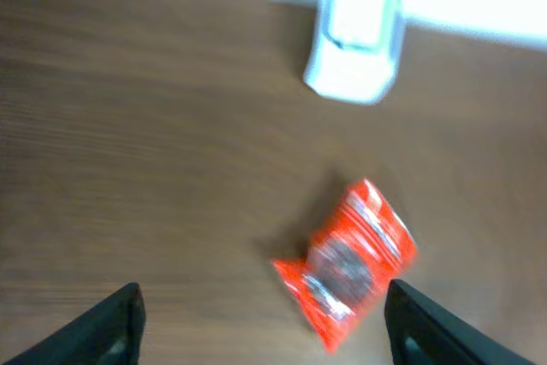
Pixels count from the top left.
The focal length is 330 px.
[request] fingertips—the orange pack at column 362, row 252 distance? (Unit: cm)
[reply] Straight-line range from the fingertips to the orange pack at column 362, row 252: 29.5cm.
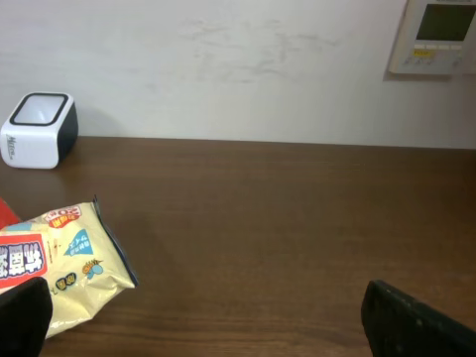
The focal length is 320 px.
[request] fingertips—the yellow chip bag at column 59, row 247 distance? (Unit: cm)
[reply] Straight-line range from the fingertips to the yellow chip bag at column 59, row 247: 23.7cm.
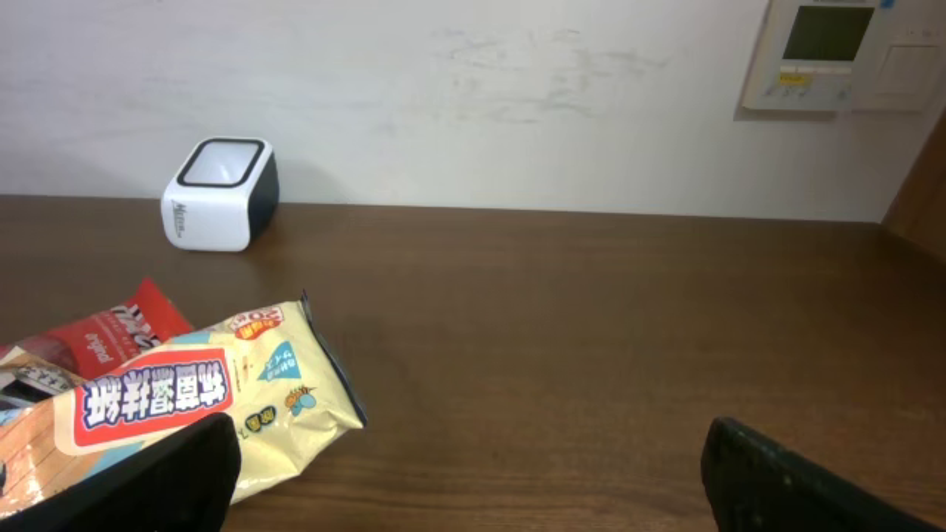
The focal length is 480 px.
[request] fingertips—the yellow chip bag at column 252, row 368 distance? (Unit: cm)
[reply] Straight-line range from the fingertips to the yellow chip bag at column 252, row 368: 23.7cm.
